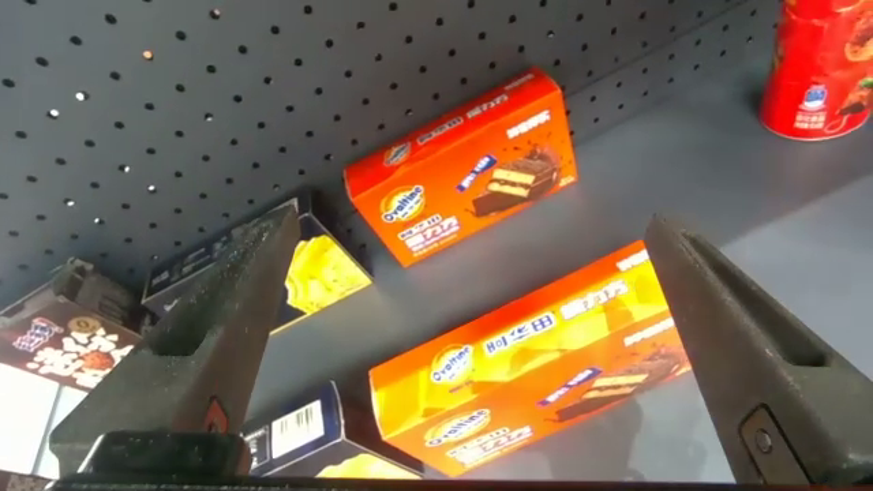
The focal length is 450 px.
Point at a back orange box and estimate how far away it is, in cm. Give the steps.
Position in the image: (464, 171)
Edges: (366, 224), (568, 117)
Apparent span = √((568 − 366)² + (224 − 117)²) = 229 px
Real span ≈ 17.9 cm
Depth = focal length × real span / apparent span = 450 × 17.9 / 229 = 35.2 cm
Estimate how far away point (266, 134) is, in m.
0.334
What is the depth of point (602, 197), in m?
0.375
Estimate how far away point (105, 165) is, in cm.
31.2
